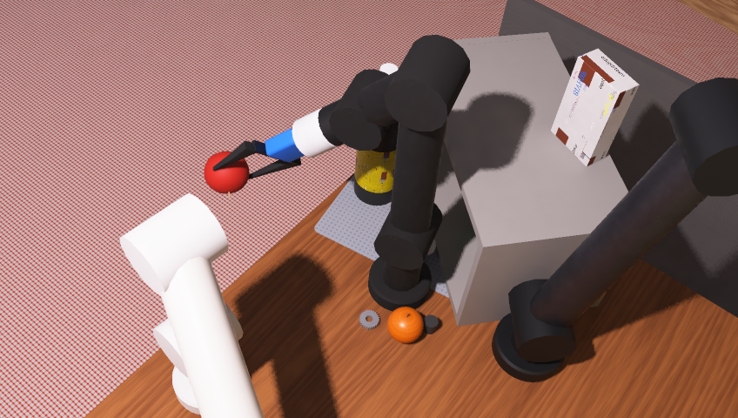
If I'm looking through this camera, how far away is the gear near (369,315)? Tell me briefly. About 129.2 centimeters.
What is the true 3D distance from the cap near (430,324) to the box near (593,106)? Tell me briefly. approx 44.5 centimeters
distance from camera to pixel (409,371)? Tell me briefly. Roughly 124.3 centimeters.
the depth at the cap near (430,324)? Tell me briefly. Roughly 127.0 centimeters.
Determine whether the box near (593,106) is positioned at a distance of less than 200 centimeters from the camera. Yep.
